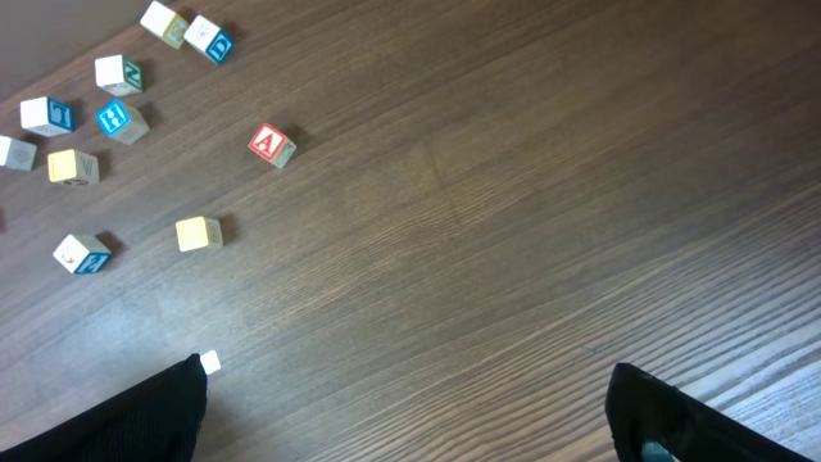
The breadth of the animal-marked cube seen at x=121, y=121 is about 3.9 cm.
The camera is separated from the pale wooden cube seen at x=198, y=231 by 41.1 cm.
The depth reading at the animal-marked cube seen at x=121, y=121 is 43.0 cm.
